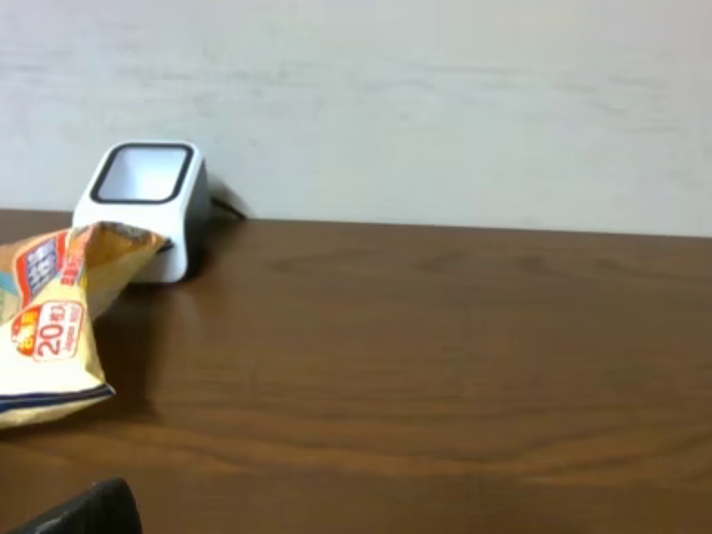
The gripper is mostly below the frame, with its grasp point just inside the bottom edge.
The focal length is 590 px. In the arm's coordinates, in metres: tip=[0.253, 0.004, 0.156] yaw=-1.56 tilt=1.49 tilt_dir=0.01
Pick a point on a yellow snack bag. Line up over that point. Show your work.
Yellow snack bag: pixel (19, 375)
Spot straight below the gripper: below the picture
Gap right in the picture ≈ -0.211 m
Gap up in the picture ≈ 0.181 m
Picture right, in the arm's axes = (cos(yaw), sin(yaw)) = (cos(-1.56), sin(-1.56)) = (0.011, -1.000)
Picture up, in the arm's axes = (-sin(yaw), cos(yaw)) = (1.000, 0.011)
Move = gap right × picture right + gap up × picture up = -0.211 × (0.011, -1.000) + 0.181 × (1.000, 0.011) = (0.179, 0.213) m
Goal = tip + move = (0.253, 0.004) + (0.179, 0.213) = (0.432, 0.217) m
Length of the move = √(0.179² + 0.213²) = 0.278 m
Already lined up (within 0.02 m)? 0.278 ≥ 0.02, so no
